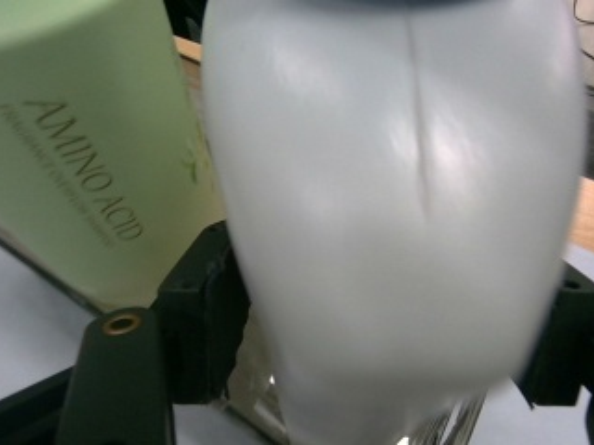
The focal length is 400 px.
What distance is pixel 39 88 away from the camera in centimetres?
9.4

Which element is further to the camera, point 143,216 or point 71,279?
point 71,279

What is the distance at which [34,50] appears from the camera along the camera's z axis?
89 mm

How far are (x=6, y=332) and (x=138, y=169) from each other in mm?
192

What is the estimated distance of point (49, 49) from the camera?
3.54 inches

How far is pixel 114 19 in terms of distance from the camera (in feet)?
0.314

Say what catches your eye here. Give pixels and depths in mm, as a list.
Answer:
- green bottle (49, 147): 105 mm

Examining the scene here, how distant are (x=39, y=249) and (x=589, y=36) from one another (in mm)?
1965

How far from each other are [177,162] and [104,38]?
1.79 inches

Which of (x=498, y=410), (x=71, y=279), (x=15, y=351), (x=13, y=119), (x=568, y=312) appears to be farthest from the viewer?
(x=15, y=351)

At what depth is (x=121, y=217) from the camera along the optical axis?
0.435 feet

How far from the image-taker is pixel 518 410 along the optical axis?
0.668 ft

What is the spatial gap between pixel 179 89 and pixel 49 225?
57 mm

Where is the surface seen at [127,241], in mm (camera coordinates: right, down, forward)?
(-58, 7, 141)

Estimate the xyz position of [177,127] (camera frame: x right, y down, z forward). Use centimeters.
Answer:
(-3.7, -3.0, 13.0)

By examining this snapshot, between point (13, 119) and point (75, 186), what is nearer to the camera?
point (13, 119)

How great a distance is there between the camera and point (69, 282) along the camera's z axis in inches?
6.46

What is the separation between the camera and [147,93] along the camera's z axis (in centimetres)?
11.3
